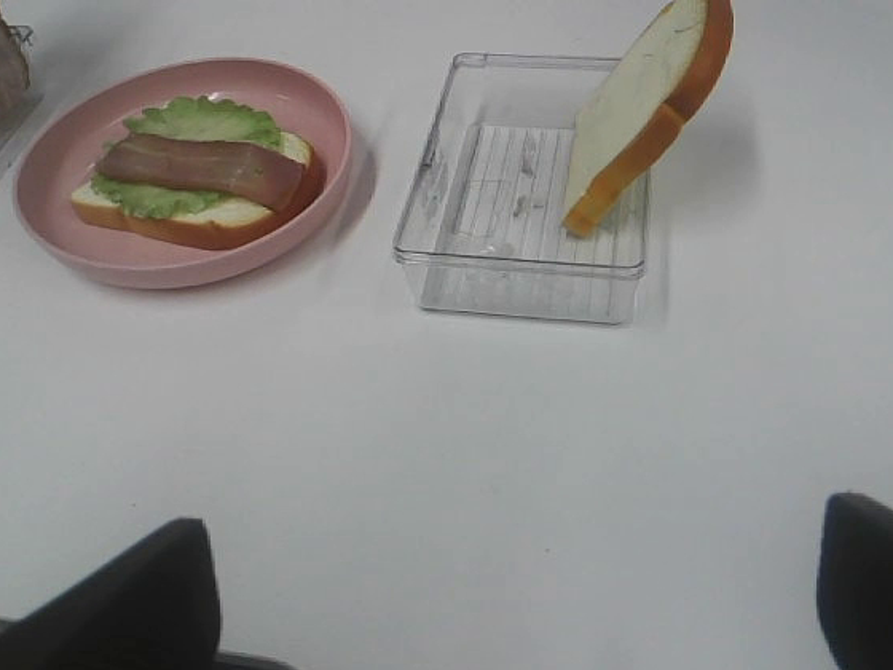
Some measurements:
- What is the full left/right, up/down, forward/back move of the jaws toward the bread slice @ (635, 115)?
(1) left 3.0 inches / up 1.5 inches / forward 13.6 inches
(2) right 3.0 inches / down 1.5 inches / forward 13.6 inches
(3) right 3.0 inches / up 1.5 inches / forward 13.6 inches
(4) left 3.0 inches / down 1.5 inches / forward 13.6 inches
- (3) right 3.0 inches / up 1.5 inches / forward 13.6 inches
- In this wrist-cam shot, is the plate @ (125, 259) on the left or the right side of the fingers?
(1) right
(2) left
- (2) left
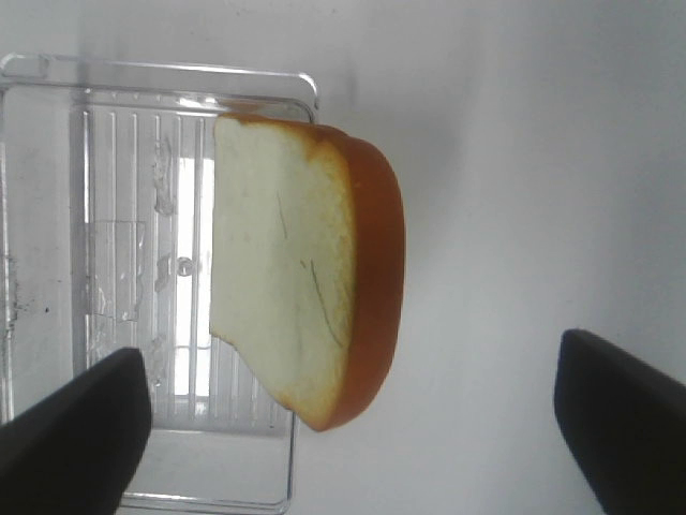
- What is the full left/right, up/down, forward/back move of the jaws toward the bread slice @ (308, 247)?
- left 0.4 inches / up 0.2 inches / forward 2.5 inches
